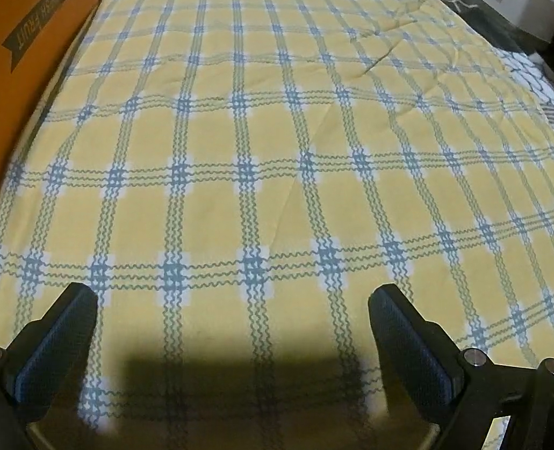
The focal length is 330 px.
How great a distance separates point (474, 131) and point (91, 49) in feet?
0.880

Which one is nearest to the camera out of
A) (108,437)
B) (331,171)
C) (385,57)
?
(108,437)

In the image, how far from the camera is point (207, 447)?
8.5 centimetres

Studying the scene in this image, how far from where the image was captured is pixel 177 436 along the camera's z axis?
8.5cm

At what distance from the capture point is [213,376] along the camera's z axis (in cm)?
9.8

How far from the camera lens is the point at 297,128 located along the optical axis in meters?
0.157

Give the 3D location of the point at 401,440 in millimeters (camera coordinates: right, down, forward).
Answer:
(45, 74, 91)

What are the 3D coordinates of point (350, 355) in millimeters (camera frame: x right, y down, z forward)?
(26, 45, 107)

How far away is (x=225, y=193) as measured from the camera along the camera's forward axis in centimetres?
13.4

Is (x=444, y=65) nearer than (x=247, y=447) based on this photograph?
No

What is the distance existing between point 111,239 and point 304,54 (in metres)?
0.165

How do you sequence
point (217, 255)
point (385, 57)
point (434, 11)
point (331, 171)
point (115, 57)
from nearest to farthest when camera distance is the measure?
point (217, 255)
point (331, 171)
point (115, 57)
point (385, 57)
point (434, 11)

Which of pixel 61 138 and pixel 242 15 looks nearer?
pixel 61 138

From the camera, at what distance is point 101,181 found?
13.0cm

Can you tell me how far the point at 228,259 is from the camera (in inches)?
4.73

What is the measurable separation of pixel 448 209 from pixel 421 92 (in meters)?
0.090

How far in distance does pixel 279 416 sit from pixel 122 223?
0.304ft

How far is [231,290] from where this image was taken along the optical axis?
114mm

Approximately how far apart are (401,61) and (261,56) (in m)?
0.104

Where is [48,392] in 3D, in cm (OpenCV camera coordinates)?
(-5.7, 4.6, 6.3)

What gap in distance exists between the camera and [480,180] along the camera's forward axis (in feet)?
0.515

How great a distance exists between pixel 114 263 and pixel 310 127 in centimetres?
11.0

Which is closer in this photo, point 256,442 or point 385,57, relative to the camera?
point 256,442
